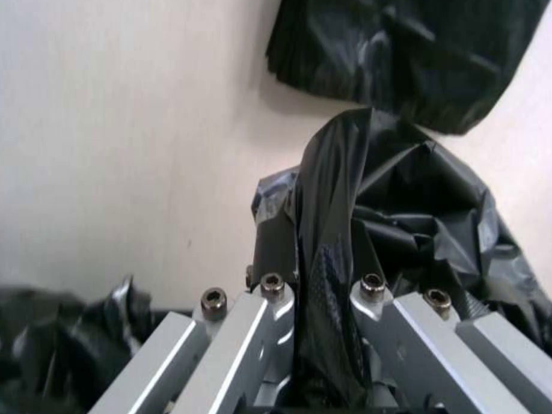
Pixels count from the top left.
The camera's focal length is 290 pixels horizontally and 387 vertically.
(1) Compared with the spot at column 49, row 104, is the spot at column 261, row 312 farther from the camera? (yes/no)
Solution: no
(2) What distance is the spot at column 44, row 355 from the camera at?
Solution: approx. 28.0 centimeters
(3) Quick one: the spot at column 134, row 231 or the spot at column 436, row 154, which is farther out from the camera?
Solution: the spot at column 134, row 231
